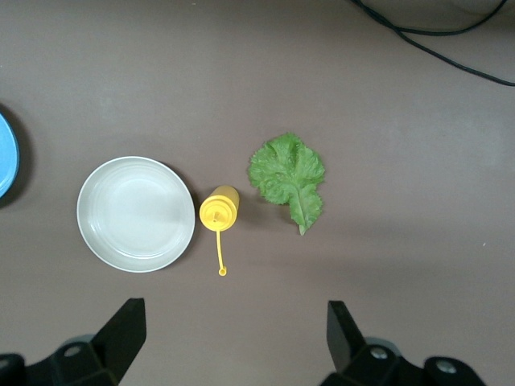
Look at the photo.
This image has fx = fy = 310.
> Can you confirm whether the lettuce leaf is narrower than 60 mm? (yes/no)
No.
> To move the yellow squeeze bottle at (219,209) onto the spot where the lettuce leaf at (286,172) is, which way and how far in camera left/right, up/down and forward/back?
Right 95 mm, up 55 mm and forward 130 mm.
